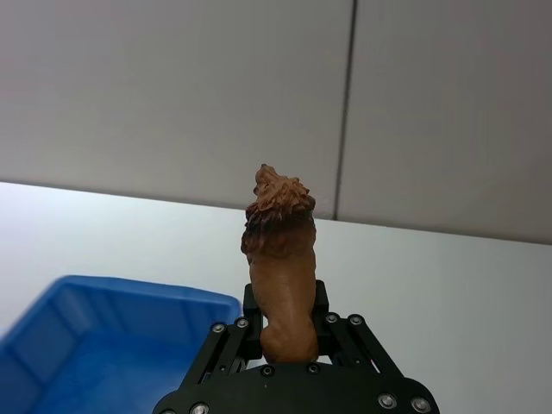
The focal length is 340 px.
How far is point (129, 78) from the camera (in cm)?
44.6
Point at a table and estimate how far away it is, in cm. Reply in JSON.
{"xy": [448, 276], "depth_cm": 39.6}
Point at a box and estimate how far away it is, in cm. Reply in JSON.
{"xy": [112, 345], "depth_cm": 32.8}
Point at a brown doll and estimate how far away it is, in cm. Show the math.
Location: (280, 258)
Endpoints: (248, 264), (315, 263)
Apparent span = sqrt((315 - 248)^2 + (264 - 263)^2) = 67 px
Actual span ≈ 3.0 cm
Depth = focal length * actual span / apparent span = 340 * 3.0 / 67 = 15.2 cm
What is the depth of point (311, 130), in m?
0.429
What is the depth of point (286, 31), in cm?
37.0
